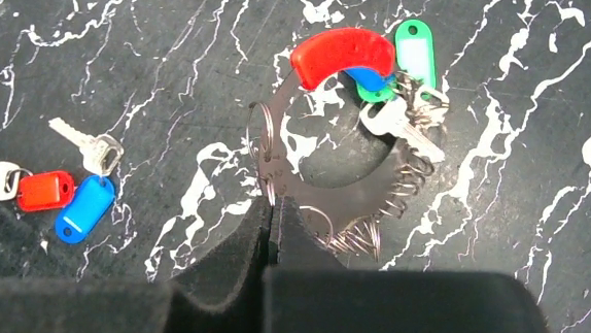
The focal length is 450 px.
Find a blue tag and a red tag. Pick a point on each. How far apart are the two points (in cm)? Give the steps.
Blue tag: pixel (83, 208), depth: about 27.7 cm
Red tag: pixel (44, 191), depth: about 27.3 cm
Difference across the image: about 2.5 cm
Depth difference = 27.7 - 27.3 = 0.4 cm
Total distance = sqrt(difference across the image^2 + depth difference^2) = sqrt(2.5^2 + 0.4^2) = 2.5 cm
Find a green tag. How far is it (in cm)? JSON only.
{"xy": [414, 56], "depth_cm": 26.3}
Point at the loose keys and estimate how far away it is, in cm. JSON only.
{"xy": [92, 148], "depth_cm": 28.1}
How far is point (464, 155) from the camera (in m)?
0.265
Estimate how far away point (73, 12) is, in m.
0.287
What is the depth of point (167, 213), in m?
0.278
